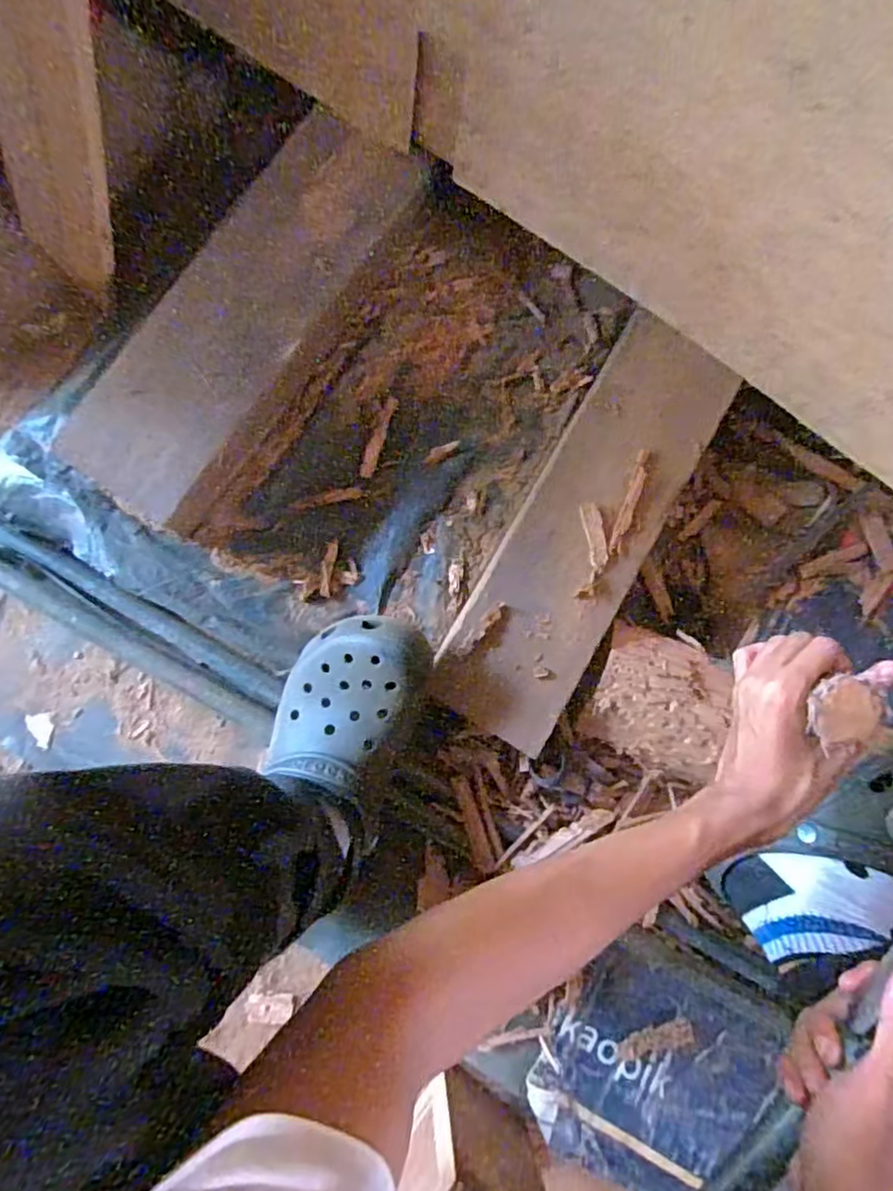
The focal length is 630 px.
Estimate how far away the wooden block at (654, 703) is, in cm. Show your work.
Opposite edges: (597, 682), (726, 733)
Physical size ≈ 12.7 cm
Size in the image = sqrt((726 - 597)^2 + (733 - 682)^2) = 139 px
Depth = focal length * physical size / size in the image = 630 * 12.7 / 139 = 57.6 cm
